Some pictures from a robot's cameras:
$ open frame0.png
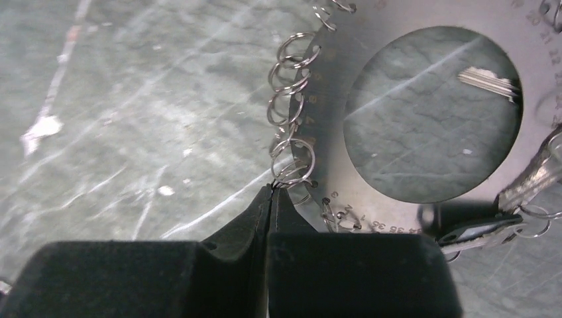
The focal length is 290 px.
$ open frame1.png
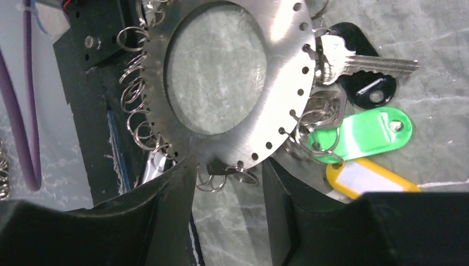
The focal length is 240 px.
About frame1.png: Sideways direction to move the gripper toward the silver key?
Right
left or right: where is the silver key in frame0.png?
Right
